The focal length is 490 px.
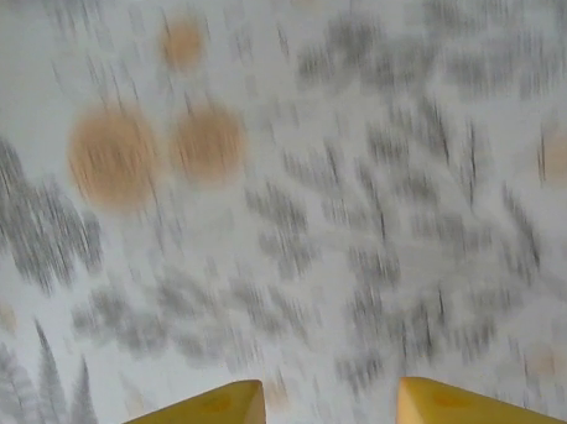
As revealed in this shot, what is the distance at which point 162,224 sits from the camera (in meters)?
0.193

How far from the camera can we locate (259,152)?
0.176 m

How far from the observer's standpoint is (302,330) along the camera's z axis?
0.178 m

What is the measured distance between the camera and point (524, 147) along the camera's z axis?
14.6cm

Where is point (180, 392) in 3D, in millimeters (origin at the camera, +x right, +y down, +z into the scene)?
(-42, 74, 199)

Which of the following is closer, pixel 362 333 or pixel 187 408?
pixel 187 408

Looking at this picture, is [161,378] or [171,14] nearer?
[171,14]

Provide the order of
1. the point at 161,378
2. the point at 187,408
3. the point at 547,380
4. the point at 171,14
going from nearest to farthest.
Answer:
the point at 187,408 → the point at 547,380 → the point at 171,14 → the point at 161,378

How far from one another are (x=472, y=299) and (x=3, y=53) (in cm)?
20.9

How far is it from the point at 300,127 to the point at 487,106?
0.062 m

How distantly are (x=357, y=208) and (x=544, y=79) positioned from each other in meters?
0.071

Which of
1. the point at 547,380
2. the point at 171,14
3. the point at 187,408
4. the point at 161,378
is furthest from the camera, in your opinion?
the point at 161,378

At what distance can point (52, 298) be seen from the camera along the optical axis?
0.708ft

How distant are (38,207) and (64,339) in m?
0.058

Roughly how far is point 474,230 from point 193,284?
4.20 inches

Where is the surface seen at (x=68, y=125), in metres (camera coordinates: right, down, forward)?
(-0.086, -0.035, 0.202)

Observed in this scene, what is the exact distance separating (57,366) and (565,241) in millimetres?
210

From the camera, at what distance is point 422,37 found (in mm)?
152

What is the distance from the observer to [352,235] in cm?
16.8

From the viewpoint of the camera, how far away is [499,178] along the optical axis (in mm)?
149

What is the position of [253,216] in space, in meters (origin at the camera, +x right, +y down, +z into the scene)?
(-0.011, 0.002, 0.179)

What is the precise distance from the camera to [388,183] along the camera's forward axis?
0.529 ft

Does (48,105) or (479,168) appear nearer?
(479,168)
